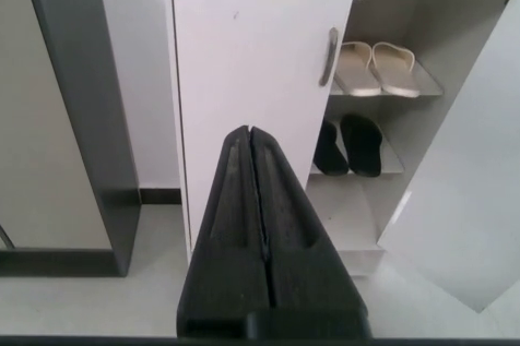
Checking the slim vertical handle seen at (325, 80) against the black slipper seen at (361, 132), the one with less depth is the slim vertical handle.
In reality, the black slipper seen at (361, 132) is 8 cm wide.
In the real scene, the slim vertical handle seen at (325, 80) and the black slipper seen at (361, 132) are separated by 36 cm, point to point.
